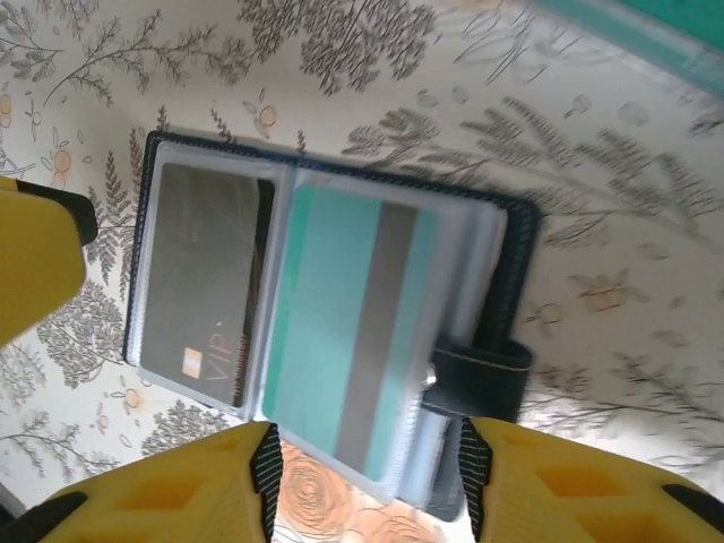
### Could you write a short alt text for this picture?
An open dark card wallet with cards in clear sleeves lies on a floral-patterned surface, with yellow gripper fingers at the edges.

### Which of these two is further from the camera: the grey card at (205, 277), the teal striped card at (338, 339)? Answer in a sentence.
Of the grey card at (205, 277) and the teal striped card at (338, 339), the one sitting further away is the grey card.

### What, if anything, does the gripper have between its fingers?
Nothing is clearly gripped

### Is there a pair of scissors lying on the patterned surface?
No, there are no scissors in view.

